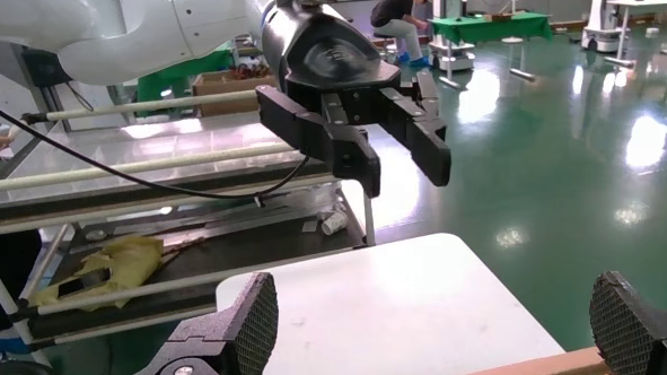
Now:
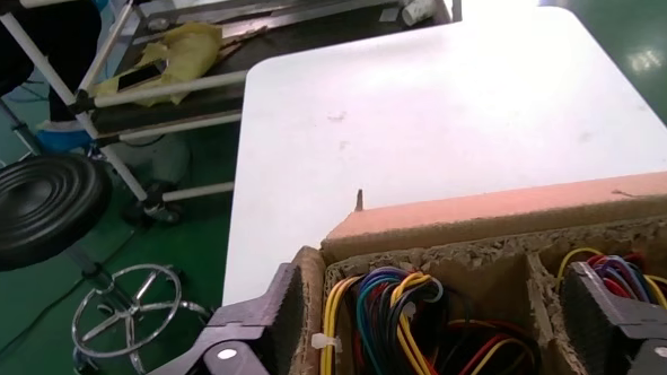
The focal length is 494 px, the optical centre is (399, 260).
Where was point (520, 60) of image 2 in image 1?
[429, 273]
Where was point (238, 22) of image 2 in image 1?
[174, 232]
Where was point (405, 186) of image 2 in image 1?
[362, 374]
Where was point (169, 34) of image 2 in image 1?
[109, 245]
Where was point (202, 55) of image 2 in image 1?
[147, 264]
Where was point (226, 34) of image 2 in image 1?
[165, 244]
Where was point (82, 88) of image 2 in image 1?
[23, 298]
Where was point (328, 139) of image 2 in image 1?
[295, 340]
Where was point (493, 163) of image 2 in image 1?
[424, 351]
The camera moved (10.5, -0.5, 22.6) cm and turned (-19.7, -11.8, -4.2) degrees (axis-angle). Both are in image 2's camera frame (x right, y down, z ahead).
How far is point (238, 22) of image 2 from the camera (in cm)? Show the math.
Match in image 1: (174, 232)
Lens distortion: small
Without the rotation = (174, 232) rotated by (19.7, 11.8, 4.2) degrees = (284, 46)
Disparity in x = 284 - 238 = 46 px
Pixels from centre = 284 - 399 = -115 px
Depth = (focal length * move right - pixels from centre * move ahead) / disparity = (494 * 10.5 - (-115) * 22.6) / 46 = (5187 - (-2599)) / 46 = 7786 / 46 = 169.3 cm
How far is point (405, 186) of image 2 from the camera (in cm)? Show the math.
Match in image 1: (362, 374)
Lens distortion: small
Without the rotation = (362, 374) rotated by (19.7, 11.8, 4.2) degrees = (463, 202)
Disparity in x = 463 - 405 = 58 px
Pixels from centre = 463 - 399 = 64 px
Depth = (focal length * move right - pixels from centre * move ahead) / disparity = (494 * 10.5 - 64 * 22.6) / 58 = (5187 - 1446.4) / 58 = 3740.6 / 58 = 64.5 cm
